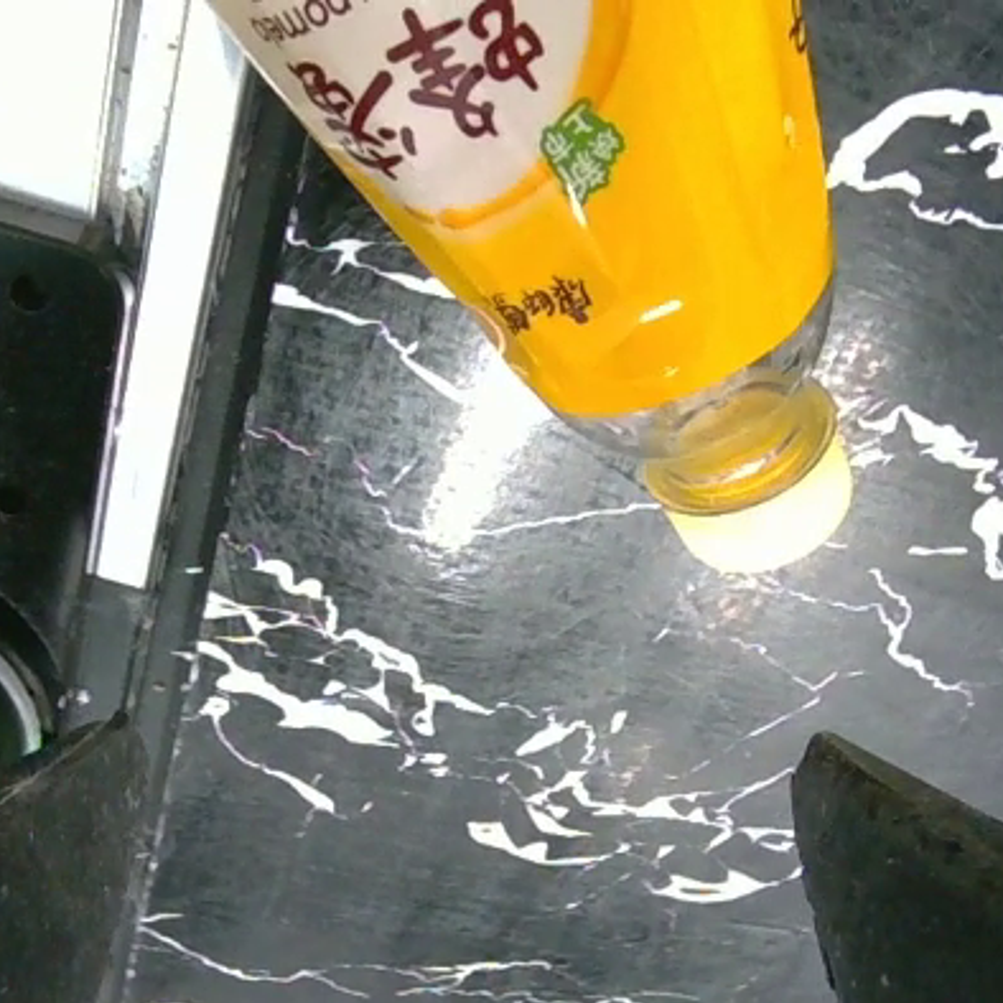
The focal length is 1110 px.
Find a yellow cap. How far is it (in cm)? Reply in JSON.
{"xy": [762, 535], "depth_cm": 16.9}
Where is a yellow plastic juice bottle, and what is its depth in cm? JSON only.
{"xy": [574, 138], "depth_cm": 11.0}
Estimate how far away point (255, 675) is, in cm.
23.1
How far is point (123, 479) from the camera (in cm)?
20.2
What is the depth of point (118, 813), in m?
0.141
